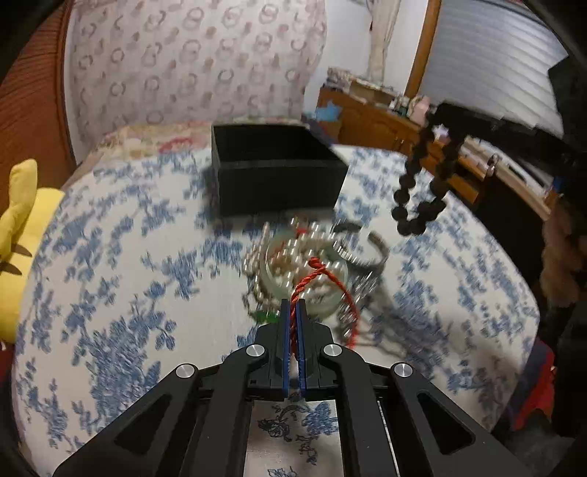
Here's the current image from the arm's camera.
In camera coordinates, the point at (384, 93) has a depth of 139.9 centimetres.
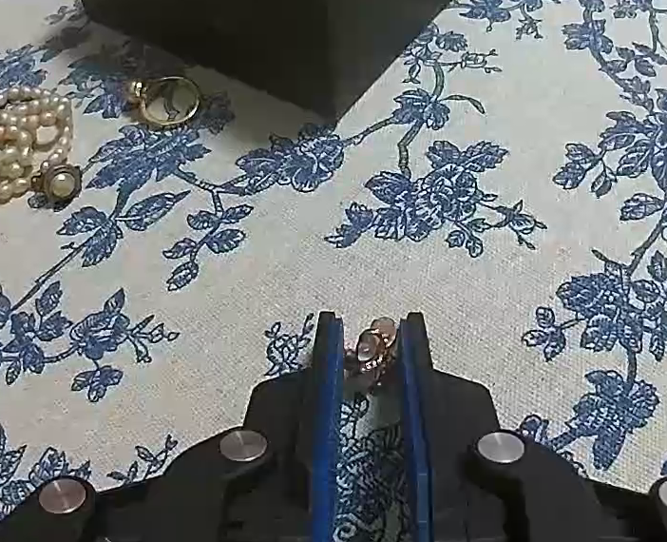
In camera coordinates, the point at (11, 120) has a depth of 17.9 centimetres.
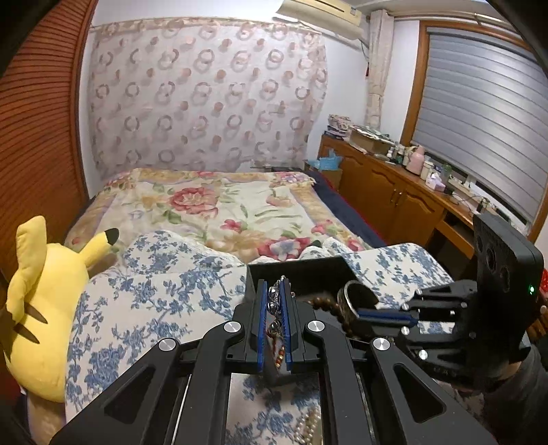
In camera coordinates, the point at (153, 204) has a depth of 89.9 centimetres.
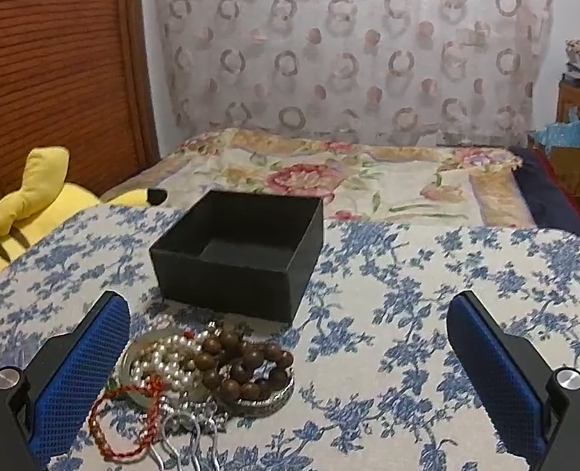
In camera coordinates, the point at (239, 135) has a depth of 157.8 centimetres.
